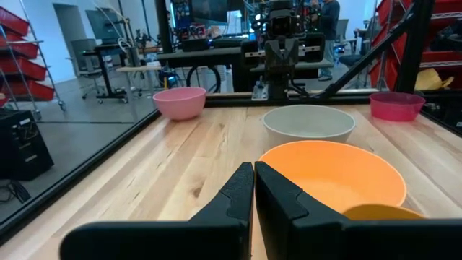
**Wrist camera view: which way, up or down, to aim the gripper at the orange bowl seen at (341, 173)? Answer in JSON.**
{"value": "down"}

**what's the side-to-side gap from the fingers to the orange bowl seen at (341, 173)
(Unit: centimeters) Answer in JSON. Positive means right.**
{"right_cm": 15.0}

**how far ahead along the gripper direction is the orange bowl seen at (341, 173)
(Unit: centimeters) Answer in JSON.**
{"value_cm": 20.9}

